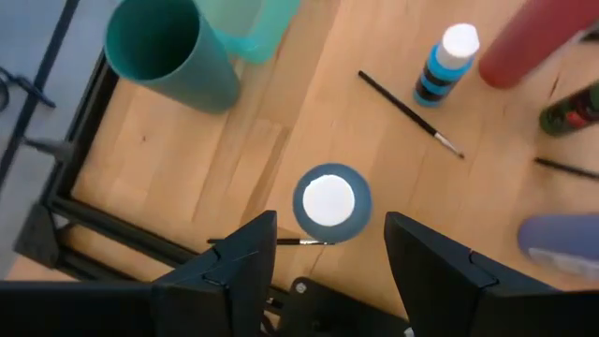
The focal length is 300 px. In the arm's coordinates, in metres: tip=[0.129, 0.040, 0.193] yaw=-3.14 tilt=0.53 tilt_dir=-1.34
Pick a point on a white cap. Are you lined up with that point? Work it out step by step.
White cap: at (329, 199)
Where the gripper would land: (334, 224)
Error right in the image ~ -0.003 m
Error up in the image ~ 0.013 m
Image right, in the arm's axes = (cos(yaw), sin(yaw)) = (cos(-3.14), sin(-3.14)) = (-1.000, -0.002)
Image up, in the arm's axes = (-sin(yaw), cos(yaw)) = (0.002, -1.000)
Move = error right * image right + error up * image up = -0.003 * (-1.000, -0.002) + 0.013 * (0.002, -1.000) = (0.003, -0.013) m
Target = tip + move = (0.129, 0.040) + (0.003, -0.013) = (0.132, 0.027) m
Length of the move = sqrt(0.003**2 + (-0.013)**2) = 0.013 m
Lined up (within 0.02 m)? 0.013 < 0.02, so yes
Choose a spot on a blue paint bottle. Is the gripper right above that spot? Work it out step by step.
Blue paint bottle: at (450, 60)
Where the gripper would land: (334, 224)
Error right in the image ~ 0.087 m
Error up in the image ~ 0.123 m
Image right, in the arm's axes = (cos(yaw), sin(yaw)) = (cos(-3.14), sin(-3.14)) = (-1.000, -0.002)
Image up, in the arm's axes = (-sin(yaw), cos(yaw)) = (0.002, -1.000)
Move = error right * image right + error up * image up = 0.087 * (-1.000, -0.002) + 0.123 * (0.002, -1.000) = (-0.087, -0.123) m
Target = tip + move = (0.129, 0.040) + (-0.087, -0.123) = (0.042, -0.083) m
Length of the move = sqrt((-0.087)**2 + (-0.123)**2) = 0.151 m
Lined up (within 0.02 m)? 0.151 >= 0.02, so no
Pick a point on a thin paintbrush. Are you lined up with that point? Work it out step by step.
Thin paintbrush: at (391, 98)
Where the gripper would land: (334, 224)
Error right in the image ~ 0.057 m
Error up in the image ~ 0.131 m
Image right, in the arm's axes = (cos(yaw), sin(yaw)) = (cos(-3.14), sin(-3.14)) = (-1.000, -0.002)
Image up, in the arm's axes = (-sin(yaw), cos(yaw)) = (0.002, -1.000)
Move = error right * image right + error up * image up = 0.057 * (-1.000, -0.002) + 0.131 * (0.002, -1.000) = (-0.057, -0.131) m
Target = tip + move = (0.129, 0.040) + (-0.057, -0.131) = (0.072, -0.091) m
Length of the move = sqrt((-0.057)**2 + (-0.131)**2) = 0.143 m
Lined up (within 0.02 m)? 0.143 >= 0.02, so no
